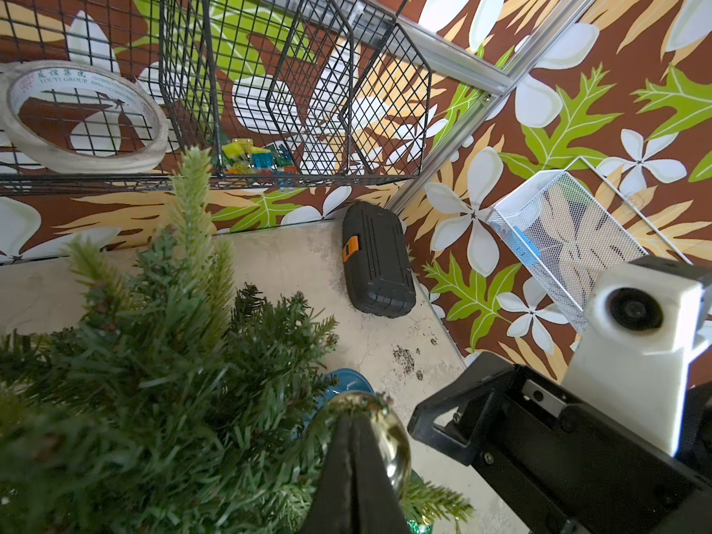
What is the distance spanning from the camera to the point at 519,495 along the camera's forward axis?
16.9cm

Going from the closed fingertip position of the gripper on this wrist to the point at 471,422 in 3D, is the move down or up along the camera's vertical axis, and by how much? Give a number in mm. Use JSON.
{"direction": "down", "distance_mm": 38}

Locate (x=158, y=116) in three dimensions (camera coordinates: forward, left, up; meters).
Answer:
(0.231, 0.156, 0.111)

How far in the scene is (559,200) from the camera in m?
0.565

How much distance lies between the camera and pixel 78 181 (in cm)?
14.9

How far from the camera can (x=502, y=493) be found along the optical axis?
176 mm

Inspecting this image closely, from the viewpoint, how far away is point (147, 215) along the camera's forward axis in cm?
43.6

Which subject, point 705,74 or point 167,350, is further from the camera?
point 705,74

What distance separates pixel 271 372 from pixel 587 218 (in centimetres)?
62.2

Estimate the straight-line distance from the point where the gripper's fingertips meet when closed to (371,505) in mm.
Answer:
35

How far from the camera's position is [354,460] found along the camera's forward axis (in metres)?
0.074

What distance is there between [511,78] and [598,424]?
0.612 meters

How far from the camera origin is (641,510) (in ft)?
0.442

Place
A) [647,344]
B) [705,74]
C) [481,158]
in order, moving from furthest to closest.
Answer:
1. [481,158]
2. [705,74]
3. [647,344]

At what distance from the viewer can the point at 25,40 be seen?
220mm

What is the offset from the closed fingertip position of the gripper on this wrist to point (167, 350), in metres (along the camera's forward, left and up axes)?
(0.009, 0.066, 0.022)

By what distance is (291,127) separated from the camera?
0.427m

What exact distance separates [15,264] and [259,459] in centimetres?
47.6

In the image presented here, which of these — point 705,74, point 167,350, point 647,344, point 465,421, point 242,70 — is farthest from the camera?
point 705,74

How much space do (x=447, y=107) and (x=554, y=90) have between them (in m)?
0.184

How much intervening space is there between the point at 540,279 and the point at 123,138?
604 millimetres

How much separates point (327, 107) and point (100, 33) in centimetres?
25.7

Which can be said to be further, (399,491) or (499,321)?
(499,321)

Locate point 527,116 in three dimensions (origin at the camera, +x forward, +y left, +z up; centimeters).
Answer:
(58.1, -33.3, 27.4)

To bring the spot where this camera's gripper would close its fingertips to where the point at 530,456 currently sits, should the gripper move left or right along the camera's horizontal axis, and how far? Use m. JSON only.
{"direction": "right", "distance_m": 0.101}

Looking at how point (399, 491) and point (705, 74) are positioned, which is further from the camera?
point (705, 74)

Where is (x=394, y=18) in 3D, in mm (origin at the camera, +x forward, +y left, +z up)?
(322, -41, 253)
